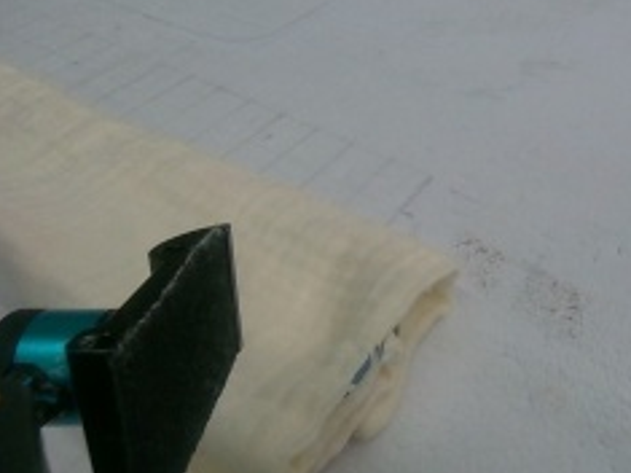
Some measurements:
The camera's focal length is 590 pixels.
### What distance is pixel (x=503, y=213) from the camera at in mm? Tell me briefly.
The estimated depth of pixel (x=503, y=213) from the camera is 214 mm.

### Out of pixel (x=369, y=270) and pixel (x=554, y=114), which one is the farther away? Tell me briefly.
In this photo, of pixel (x=369, y=270) and pixel (x=554, y=114), the more distant one is pixel (x=554, y=114).

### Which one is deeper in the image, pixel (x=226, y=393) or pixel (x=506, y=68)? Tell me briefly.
Between pixel (x=506, y=68) and pixel (x=226, y=393), the more distant from the lens is pixel (x=506, y=68).

